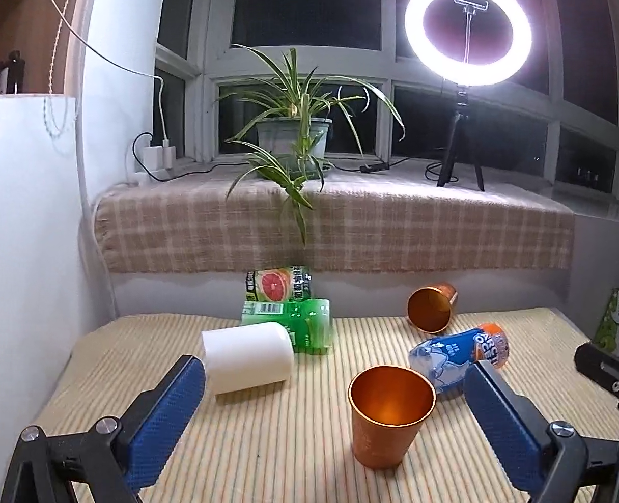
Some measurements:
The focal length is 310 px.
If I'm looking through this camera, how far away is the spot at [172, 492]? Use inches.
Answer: 7.8 inches
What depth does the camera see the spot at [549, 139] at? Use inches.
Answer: 45.2 inches
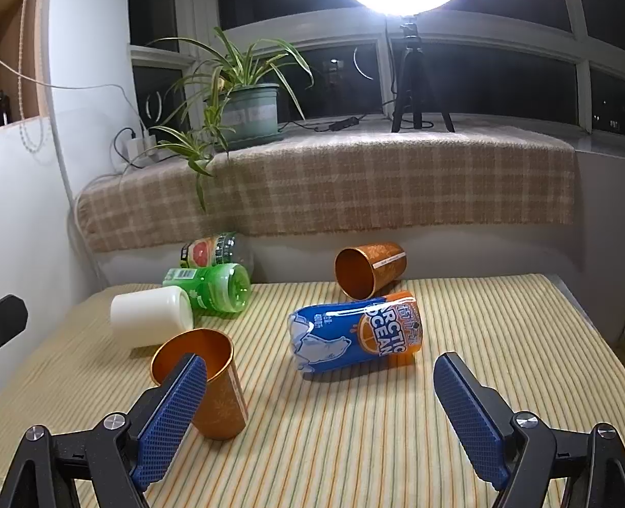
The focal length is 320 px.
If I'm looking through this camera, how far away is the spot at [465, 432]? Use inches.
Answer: 3.0 inches
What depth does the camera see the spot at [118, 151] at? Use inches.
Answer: 24.9 inches
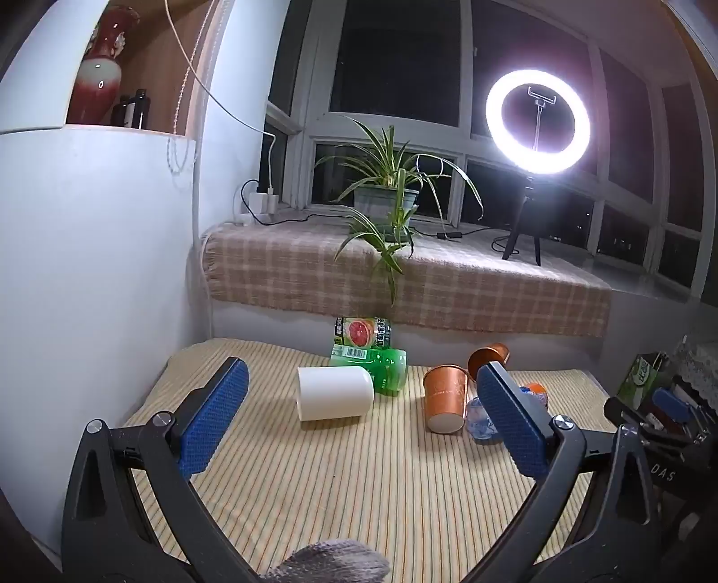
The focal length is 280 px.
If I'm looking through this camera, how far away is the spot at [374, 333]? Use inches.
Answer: 17.8 inches
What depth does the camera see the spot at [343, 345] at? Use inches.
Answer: 18.0 inches
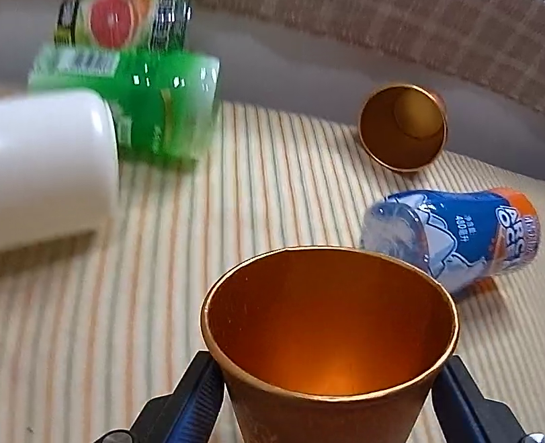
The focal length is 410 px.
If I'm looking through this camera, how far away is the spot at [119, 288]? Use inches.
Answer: 7.6 inches
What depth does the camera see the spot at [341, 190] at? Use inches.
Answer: 11.6 inches
